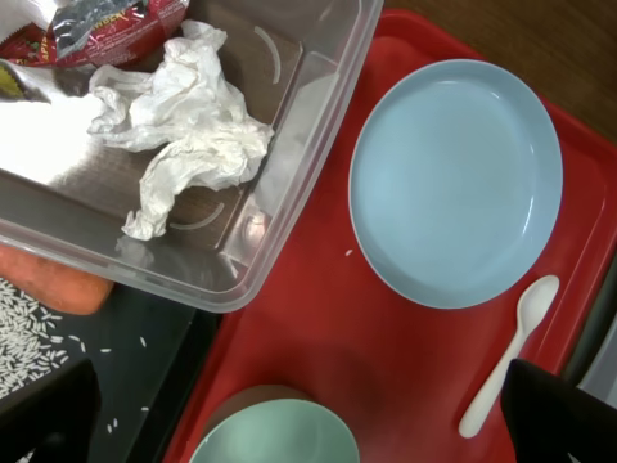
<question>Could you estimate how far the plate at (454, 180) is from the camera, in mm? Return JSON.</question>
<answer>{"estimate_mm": 331}</answer>
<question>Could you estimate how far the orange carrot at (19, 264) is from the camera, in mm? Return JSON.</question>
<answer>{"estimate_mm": 224}</answer>
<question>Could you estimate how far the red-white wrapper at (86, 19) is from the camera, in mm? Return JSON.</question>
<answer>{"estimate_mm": 205}</answer>
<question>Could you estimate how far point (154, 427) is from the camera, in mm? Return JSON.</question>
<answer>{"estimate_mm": 279}</answer>
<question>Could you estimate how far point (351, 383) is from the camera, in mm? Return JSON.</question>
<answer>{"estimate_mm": 329}</answer>
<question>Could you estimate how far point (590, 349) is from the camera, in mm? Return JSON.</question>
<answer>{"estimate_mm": 366}</answer>
